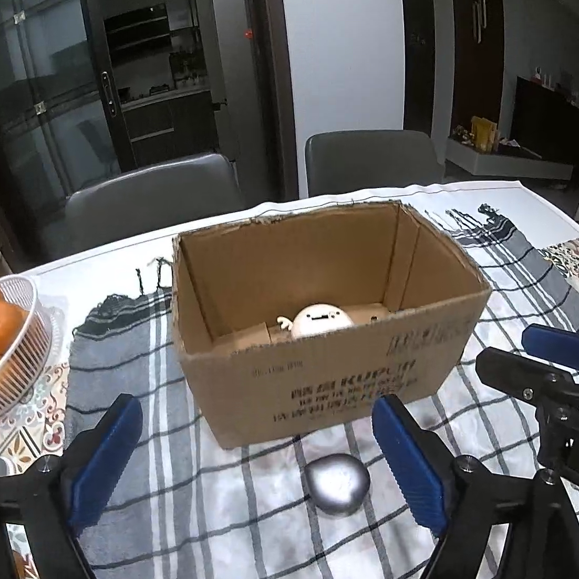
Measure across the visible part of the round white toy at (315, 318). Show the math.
Real span ≈ 6.6 cm
Edge pixels: (287, 325), (346, 312)
Span in pixels = √((346 - 287)² + (325 - 312)²) = 60 px
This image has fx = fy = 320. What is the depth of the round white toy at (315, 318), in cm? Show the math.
Depth = focal length · real span / span in pixels = 320 · 6.6 / 60 = 35.2 cm
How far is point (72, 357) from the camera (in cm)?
37.1
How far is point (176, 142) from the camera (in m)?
2.85
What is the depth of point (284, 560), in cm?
20.6
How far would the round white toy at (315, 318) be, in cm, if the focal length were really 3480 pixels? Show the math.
Depth = focal length · real span / span in pixels = 3480 · 6.6 / 60 = 382.8 cm
